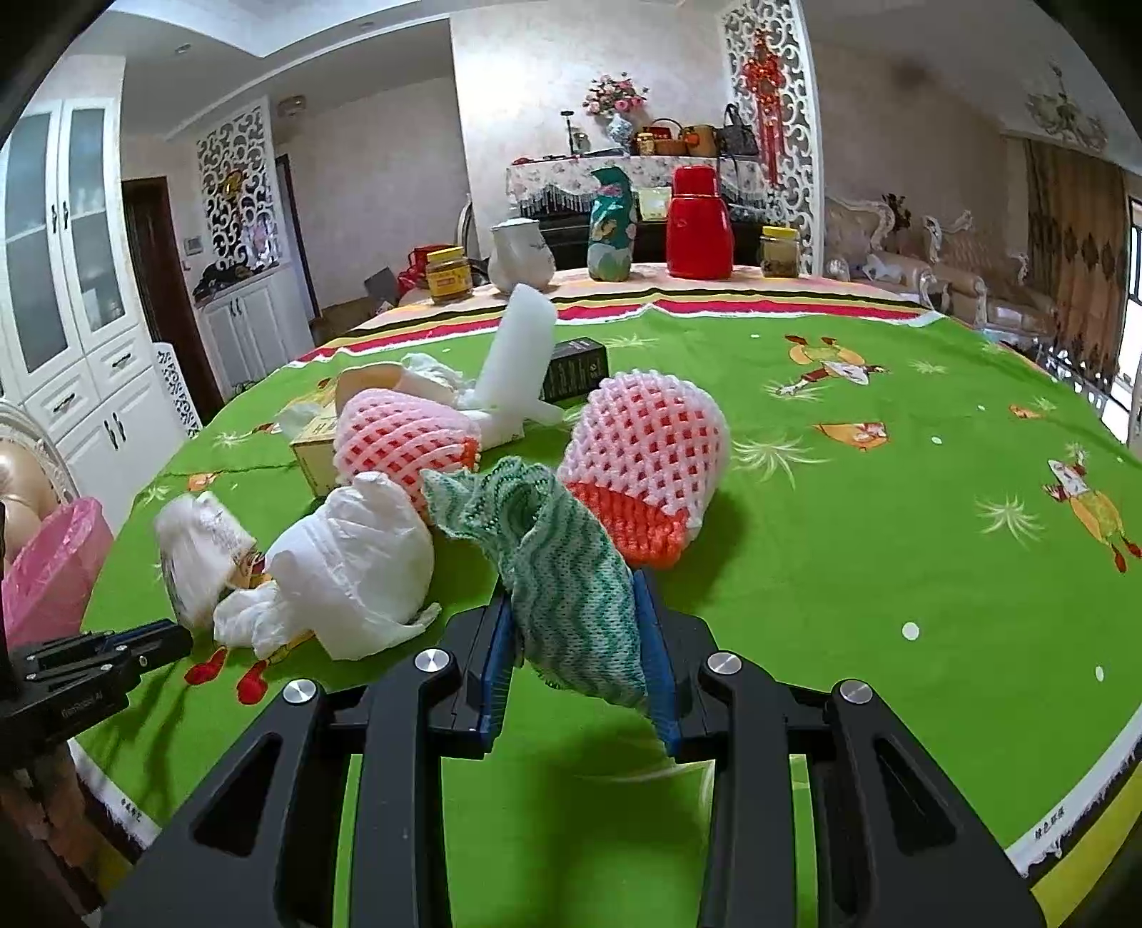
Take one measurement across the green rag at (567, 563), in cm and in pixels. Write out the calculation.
Real span ≈ 2.9 cm
Edges: (512, 602), (607, 536)
Span in pixels = sqrt((607 - 512)^2 + (602 - 536)^2) = 116 px
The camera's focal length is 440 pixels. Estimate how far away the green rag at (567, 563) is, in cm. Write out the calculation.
Distance = focal length * real span / span in pixels = 440 * 2.9 / 116 = 11.0 cm
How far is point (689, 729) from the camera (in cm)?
6.3
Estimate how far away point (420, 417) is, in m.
0.209
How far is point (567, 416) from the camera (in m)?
0.351
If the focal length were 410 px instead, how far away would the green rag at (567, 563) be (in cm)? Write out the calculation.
Distance = focal length * real span / span in pixels = 410 * 2.9 / 116 = 10.2 cm
